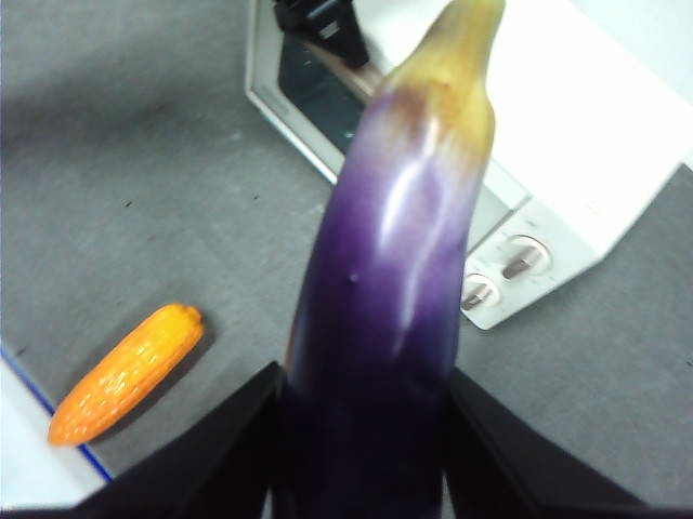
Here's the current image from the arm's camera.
[request] Guess how far the eggplant at [396, 270] is from the lens. Measure in cm. Leave out the unit.
[reply] 9
[request] Given the point at [573, 297] and the point at [289, 387], return the one closer to the camera.
[reply] point at [289, 387]
[request] Can you estimate how far the point at [263, 95] is from the point at [289, 387], in cm? Leave out the unit.
[reply] 49
[request] I wonder if the point at [171, 105] is further away from the camera than the point at [125, 262]. (Y/N)
[reply] Y
[request] Give the 3D distance separating the eggplant at [396, 270] and the point at [171, 105]. Measure in cm. Leave out the unit.
[reply] 52
[request] Distance of the point at [125, 262] relative to the point at [34, 452], in cm? Leave out the unit.
[reply] 17
